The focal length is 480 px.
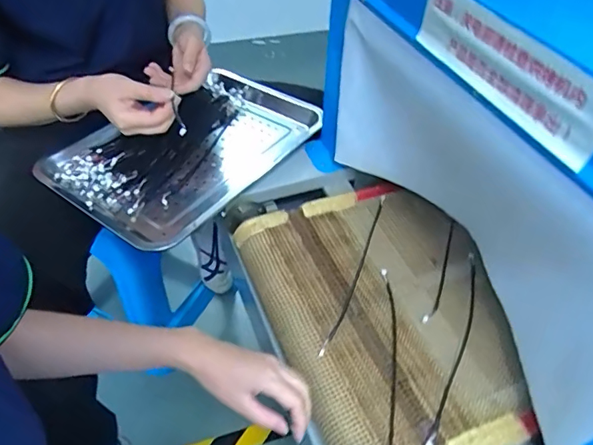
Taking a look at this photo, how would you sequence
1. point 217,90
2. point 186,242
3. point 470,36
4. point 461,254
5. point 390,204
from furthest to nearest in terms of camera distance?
1. point 186,242
2. point 217,90
3. point 390,204
4. point 461,254
5. point 470,36

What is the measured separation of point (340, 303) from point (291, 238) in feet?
0.40

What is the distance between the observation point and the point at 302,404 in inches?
17.61

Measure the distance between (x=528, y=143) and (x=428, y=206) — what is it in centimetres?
33.0

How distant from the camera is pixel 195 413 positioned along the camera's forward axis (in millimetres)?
1071

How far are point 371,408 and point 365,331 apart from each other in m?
0.09

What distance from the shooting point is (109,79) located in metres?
0.65

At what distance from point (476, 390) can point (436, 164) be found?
0.855 feet

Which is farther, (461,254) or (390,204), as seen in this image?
(390,204)

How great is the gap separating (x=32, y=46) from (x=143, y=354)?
1.811 ft

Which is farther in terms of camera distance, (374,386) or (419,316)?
(419,316)

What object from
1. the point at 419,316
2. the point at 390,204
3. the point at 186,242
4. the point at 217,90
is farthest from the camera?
the point at 186,242

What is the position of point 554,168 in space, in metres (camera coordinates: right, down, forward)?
(0.195, -0.040, 0.362)

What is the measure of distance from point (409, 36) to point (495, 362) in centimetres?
37.1

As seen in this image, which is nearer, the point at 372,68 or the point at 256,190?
the point at 372,68

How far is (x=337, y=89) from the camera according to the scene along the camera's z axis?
70.1cm

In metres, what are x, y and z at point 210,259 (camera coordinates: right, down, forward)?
(-0.199, 0.086, 1.116)

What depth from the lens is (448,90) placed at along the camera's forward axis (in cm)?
47.0

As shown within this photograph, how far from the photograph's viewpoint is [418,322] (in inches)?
22.61

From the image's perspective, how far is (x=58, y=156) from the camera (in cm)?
73.6

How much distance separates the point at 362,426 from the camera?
48.6cm

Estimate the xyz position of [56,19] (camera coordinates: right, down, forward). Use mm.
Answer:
(-338, -286, 677)

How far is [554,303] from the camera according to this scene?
0.46 metres
